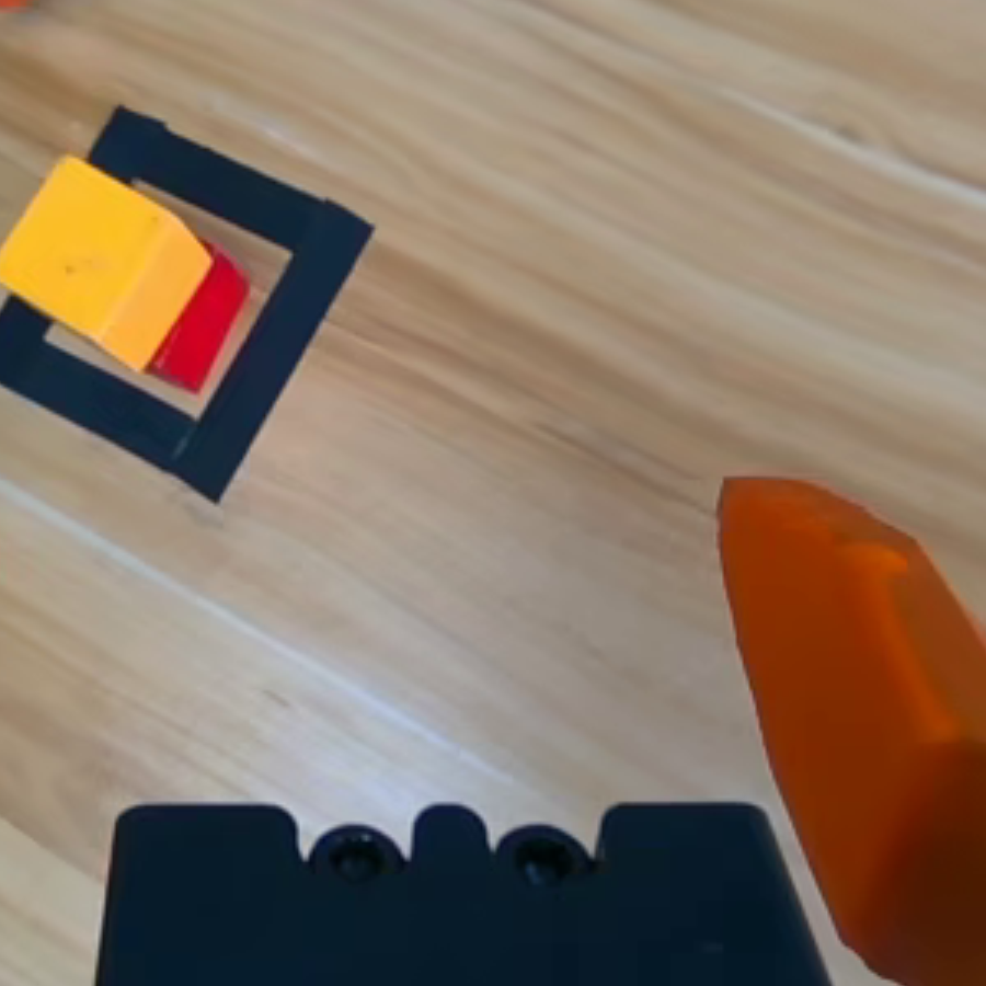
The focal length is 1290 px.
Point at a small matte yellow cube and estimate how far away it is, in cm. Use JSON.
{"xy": [93, 254], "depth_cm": 34.6}
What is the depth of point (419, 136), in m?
0.416
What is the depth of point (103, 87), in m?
0.443
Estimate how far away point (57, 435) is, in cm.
42.3
